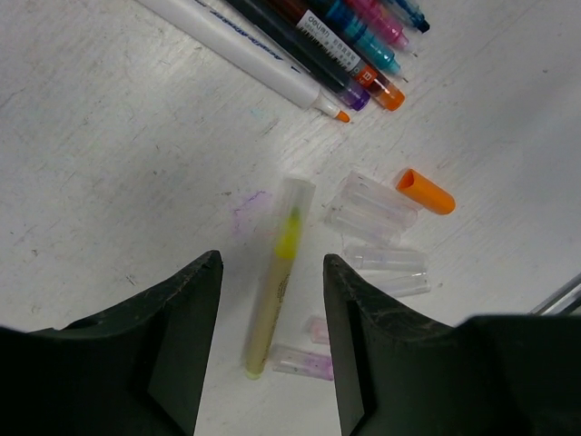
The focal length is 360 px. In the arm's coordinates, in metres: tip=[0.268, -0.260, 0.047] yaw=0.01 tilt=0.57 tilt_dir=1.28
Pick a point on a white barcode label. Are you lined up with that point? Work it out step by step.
White barcode label: pixel (310, 23)
Going straight down, the gripper lands at: (260, 230)
Gap right in the picture ≈ 0.020 m
Gap up in the picture ≈ 0.093 m
Picture right, in the arm's axes = (cos(yaw), sin(yaw)) = (cos(0.01), sin(0.01)) = (1.000, 0.010)
Picture up, in the arm's axes = (-sin(yaw), cos(yaw)) = (-0.010, 1.000)
Move = gap right × picture right + gap up × picture up = 0.020 × (1.000, 0.010) + 0.093 × (-0.010, 1.000) = (0.019, 0.093) m
Goal = tip + move = (0.268, -0.260) + (0.019, 0.093) = (0.287, -0.167) m
Length of the move = √(0.019² + 0.093²) = 0.095 m
Lined up (within 0.02 m)? 0.095 ≥ 0.02, so no
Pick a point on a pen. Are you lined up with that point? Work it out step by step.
Pen: pixel (297, 44)
Going straight down, the gripper lands at: (260, 230)
Gap right in the picture ≈ 0.016 m
Gap up in the picture ≈ 0.085 m
Picture right, in the arm's axes = (cos(yaw), sin(yaw)) = (cos(0.01), sin(0.01)) = (1.000, 0.010)
Picture up, in the arm's axes = (-sin(yaw), cos(yaw)) = (-0.010, 1.000)
Move = gap right × picture right + gap up × picture up = 0.016 × (1.000, 0.010) + 0.085 × (-0.010, 1.000) = (0.015, 0.085) m
Goal = tip + move = (0.268, -0.260) + (0.015, 0.085) = (0.283, -0.175) m
Length of the move = √(0.015² + 0.085²) = 0.086 m
Lined up (within 0.02 m)? 0.086 ≥ 0.02, so no
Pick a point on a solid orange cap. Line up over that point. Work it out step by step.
Solid orange cap: pixel (414, 185)
Going straight down, the gripper lands at: (260, 230)
Gap right in the picture ≈ 0.076 m
Gap up in the picture ≈ 0.023 m
Picture right, in the arm's axes = (cos(yaw), sin(yaw)) = (cos(0.01), sin(0.01)) = (1.000, 0.010)
Picture up, in the arm's axes = (-sin(yaw), cos(yaw)) = (-0.010, 1.000)
Move = gap right × picture right + gap up × picture up = 0.076 × (1.000, 0.010) + 0.023 × (-0.010, 1.000) = (0.076, 0.024) m
Goal = tip + move = (0.268, -0.260) + (0.076, 0.024) = (0.344, -0.236) m
Length of the move = √(0.076² + 0.024²) = 0.080 m
Lined up to begin with (within 0.02 m)? 0.080 ≥ 0.02, so no
